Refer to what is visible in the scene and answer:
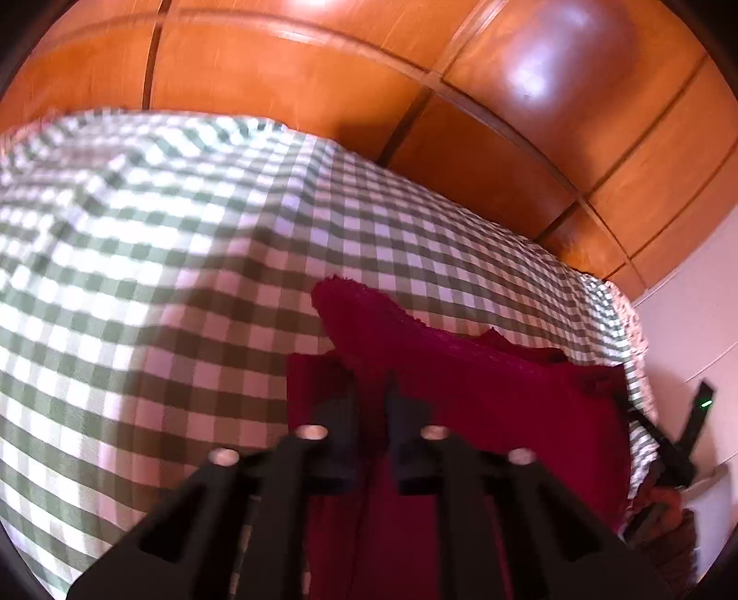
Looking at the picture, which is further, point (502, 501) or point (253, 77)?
point (253, 77)

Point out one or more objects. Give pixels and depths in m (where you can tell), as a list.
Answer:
- white wall (692,300)
- green-and-white checked bedspread (139,286): 0.129 m
- dark red garment (485,406): 0.170 m

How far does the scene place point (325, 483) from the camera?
0.067 meters

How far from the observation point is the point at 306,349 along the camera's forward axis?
0.162m

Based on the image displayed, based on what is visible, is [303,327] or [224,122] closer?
[303,327]

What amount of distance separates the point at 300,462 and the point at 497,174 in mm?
475

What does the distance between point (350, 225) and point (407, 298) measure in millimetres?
79

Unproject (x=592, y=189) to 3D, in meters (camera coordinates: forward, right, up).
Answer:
(0.391, 0.441, 0.232)

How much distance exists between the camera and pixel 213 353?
0.441ft

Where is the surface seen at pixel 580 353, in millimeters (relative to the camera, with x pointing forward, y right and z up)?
(338, 324, -70)

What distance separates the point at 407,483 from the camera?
66mm

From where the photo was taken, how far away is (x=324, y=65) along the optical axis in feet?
0.813

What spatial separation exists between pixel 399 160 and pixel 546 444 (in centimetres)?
39.5

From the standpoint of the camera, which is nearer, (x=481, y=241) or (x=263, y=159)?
(x=263, y=159)

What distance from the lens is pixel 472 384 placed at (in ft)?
0.564

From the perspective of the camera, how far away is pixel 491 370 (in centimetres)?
18.3

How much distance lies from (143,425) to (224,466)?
76 mm

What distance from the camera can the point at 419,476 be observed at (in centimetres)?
6.6
